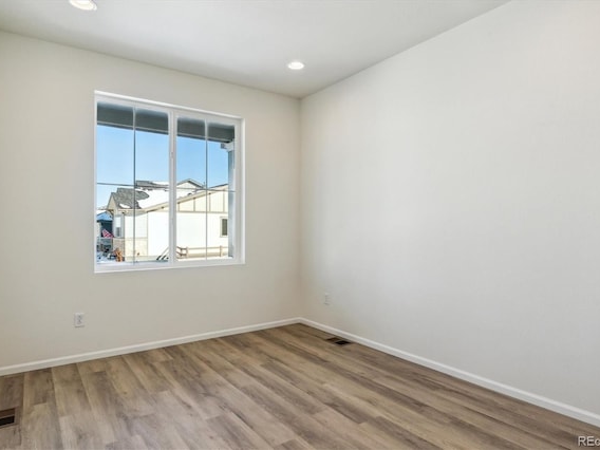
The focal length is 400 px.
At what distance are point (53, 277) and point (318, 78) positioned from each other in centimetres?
310

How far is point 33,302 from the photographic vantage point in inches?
131

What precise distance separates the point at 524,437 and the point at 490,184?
1.62 metres

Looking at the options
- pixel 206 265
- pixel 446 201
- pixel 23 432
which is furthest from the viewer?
pixel 206 265

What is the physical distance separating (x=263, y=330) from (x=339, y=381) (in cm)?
166

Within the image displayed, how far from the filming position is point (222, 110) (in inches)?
169

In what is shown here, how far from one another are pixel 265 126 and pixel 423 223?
7.26 ft

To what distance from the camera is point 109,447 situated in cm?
215

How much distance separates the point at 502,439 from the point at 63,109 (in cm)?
400

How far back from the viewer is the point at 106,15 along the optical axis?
295cm

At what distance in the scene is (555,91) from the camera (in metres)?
2.49

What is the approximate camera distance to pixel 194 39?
10.9ft

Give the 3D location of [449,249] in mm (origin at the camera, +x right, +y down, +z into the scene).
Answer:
(1178, 195, 3134)

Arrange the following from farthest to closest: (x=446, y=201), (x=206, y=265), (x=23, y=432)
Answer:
(x=206, y=265) → (x=446, y=201) → (x=23, y=432)

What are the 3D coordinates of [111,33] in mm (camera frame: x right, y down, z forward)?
(-1500, -1527, 3222)

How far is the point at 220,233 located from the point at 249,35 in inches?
81.8

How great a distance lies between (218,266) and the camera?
429cm

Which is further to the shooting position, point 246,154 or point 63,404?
point 246,154

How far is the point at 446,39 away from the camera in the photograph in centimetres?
316

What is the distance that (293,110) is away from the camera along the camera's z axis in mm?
4823

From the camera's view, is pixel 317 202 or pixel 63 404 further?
pixel 317 202

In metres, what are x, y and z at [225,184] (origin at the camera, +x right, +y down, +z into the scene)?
(-0.83, -0.45, 4.48)

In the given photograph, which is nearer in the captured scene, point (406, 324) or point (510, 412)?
point (510, 412)
